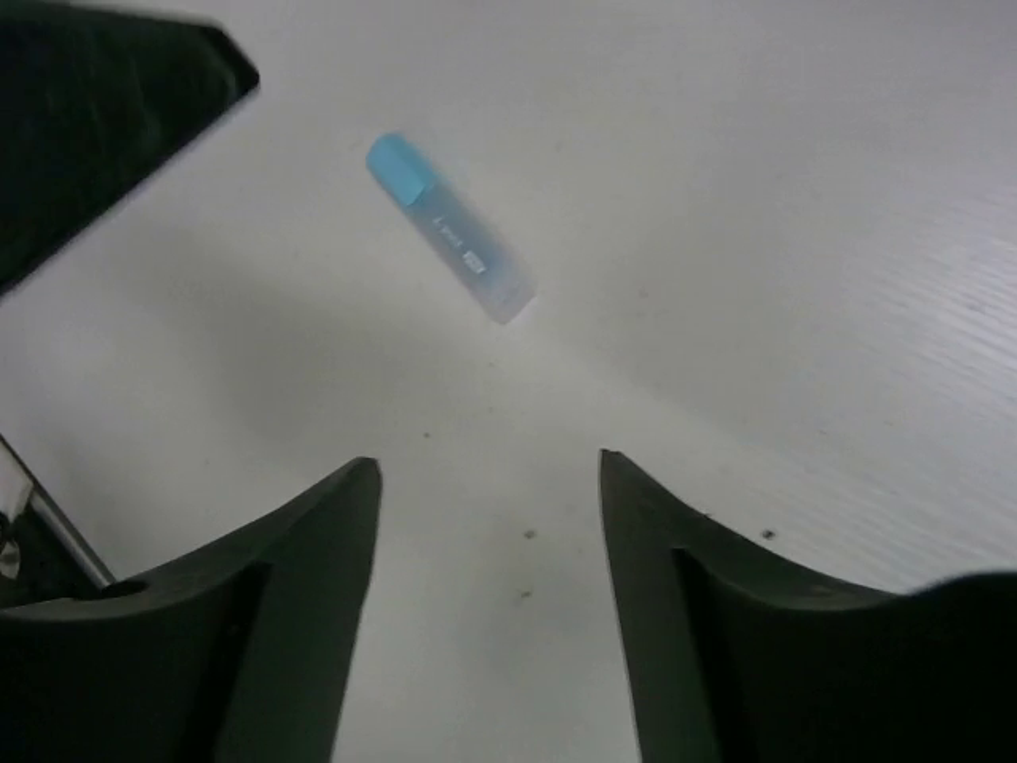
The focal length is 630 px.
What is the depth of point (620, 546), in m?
0.123
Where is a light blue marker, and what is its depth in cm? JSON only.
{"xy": [450, 248], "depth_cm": 31.4}
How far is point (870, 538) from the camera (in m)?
0.222
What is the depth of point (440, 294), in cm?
31.5
